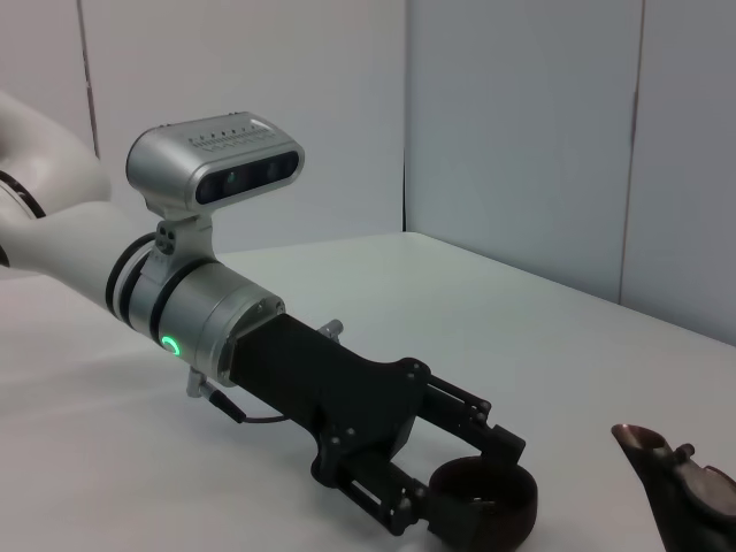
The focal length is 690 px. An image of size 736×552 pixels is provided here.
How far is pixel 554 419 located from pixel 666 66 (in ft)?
1.100

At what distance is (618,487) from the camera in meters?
0.383

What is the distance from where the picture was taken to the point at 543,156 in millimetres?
741

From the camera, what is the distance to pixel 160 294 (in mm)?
363

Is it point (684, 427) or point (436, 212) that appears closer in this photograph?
point (684, 427)

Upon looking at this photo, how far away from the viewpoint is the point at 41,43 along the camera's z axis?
71.1 cm

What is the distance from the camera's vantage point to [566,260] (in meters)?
0.740

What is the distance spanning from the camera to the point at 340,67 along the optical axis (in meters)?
0.867

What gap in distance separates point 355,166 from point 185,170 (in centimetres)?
60.9

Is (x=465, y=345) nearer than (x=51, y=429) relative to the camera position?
No

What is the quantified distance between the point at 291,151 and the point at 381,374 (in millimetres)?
125

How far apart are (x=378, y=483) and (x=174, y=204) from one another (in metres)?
0.159

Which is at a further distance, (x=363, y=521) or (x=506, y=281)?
(x=506, y=281)

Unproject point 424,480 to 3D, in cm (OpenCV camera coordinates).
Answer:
(2.7, 11.2, 38.8)

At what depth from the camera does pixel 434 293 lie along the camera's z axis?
717 mm

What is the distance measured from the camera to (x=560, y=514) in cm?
35.8

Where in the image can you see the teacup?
(485,500)

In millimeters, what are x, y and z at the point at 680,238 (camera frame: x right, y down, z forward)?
(268, -34, 618)
